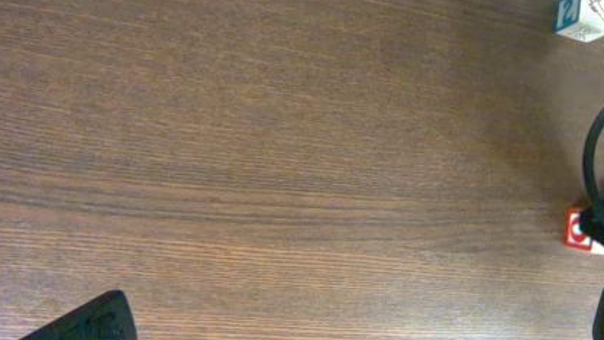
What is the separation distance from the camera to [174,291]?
12.02 inches

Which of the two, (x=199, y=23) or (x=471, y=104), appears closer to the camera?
(x=199, y=23)

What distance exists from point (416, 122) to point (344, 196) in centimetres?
7.4

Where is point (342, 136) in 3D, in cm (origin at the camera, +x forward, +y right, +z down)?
(32.1, 2.8, -2.3)

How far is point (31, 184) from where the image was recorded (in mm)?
298

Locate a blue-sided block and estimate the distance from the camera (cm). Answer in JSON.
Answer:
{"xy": [585, 13], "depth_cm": 31.6}

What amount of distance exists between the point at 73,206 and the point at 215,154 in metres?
0.09

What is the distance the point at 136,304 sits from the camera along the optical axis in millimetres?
302

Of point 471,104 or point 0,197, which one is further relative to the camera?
point 471,104

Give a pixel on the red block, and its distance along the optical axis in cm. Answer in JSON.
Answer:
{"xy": [578, 230], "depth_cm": 33.0}

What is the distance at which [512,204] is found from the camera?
1.100 feet

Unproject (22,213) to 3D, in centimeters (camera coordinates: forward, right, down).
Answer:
(29.7, -16.0, 2.5)

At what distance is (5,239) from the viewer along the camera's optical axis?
29.5 centimetres

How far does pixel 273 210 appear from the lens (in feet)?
1.03

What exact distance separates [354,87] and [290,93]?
0.04 metres

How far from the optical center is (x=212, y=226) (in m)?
0.31

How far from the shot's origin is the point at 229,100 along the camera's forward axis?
31.3cm

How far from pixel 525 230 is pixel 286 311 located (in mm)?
184
